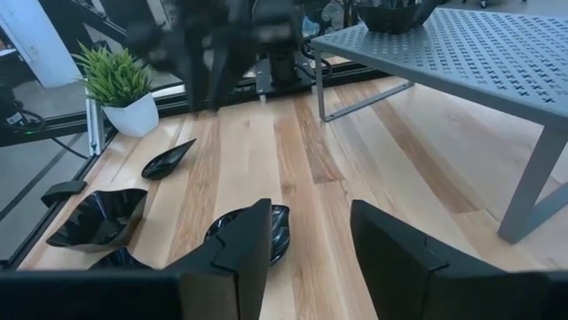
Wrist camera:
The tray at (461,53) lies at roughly 30 centimetres from the camera.
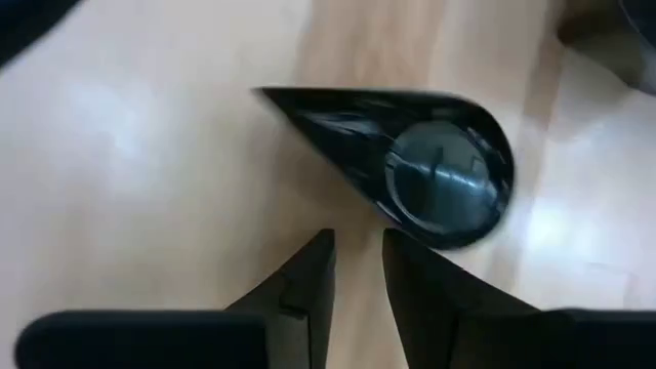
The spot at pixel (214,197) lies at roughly 10 centimetres from the camera.
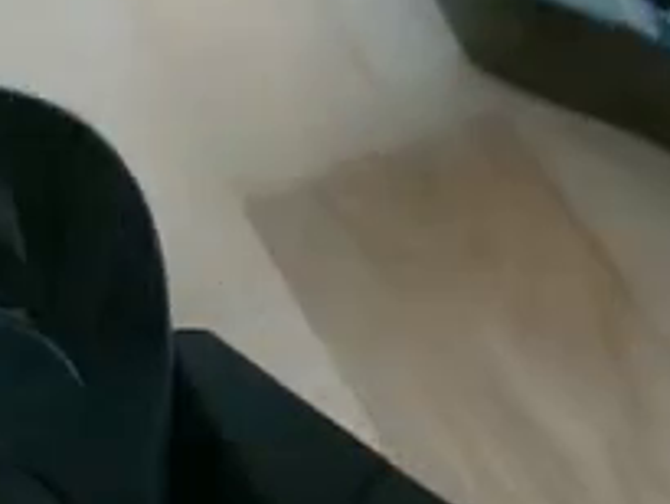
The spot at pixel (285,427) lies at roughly 8 centimetres from the camera.
